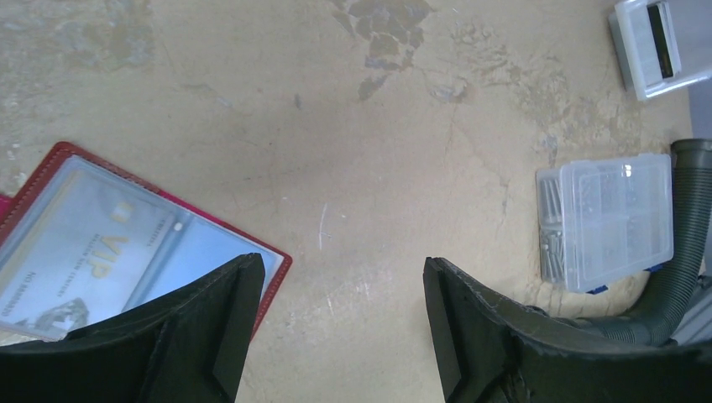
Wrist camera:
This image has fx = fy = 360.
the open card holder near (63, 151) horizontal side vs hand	Left
